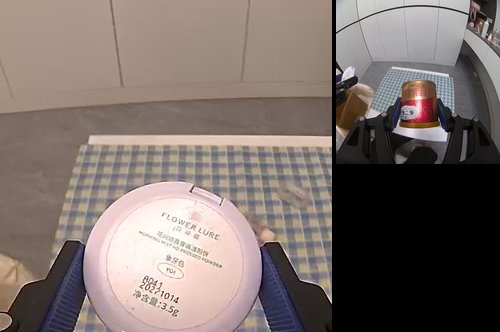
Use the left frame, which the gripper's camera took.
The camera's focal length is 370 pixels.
> What's the depth of the point at (114,10) in this frame? Round it.
That's 4 ft.
> How far is the round white compact near (172,266) from the point at (159,32)? Round it.
4 ft or so.
> Could you estimate how far the point at (313,173) is from the camera? Round it.
I'd say 2 ft.
> Where along the depth axis is the point at (248,95), counting from the camera? Round it.
Somewhere near 5 ft.
> Please report the distance between the lens and the point at (159,32). Round it.
Its depth is about 4 ft.
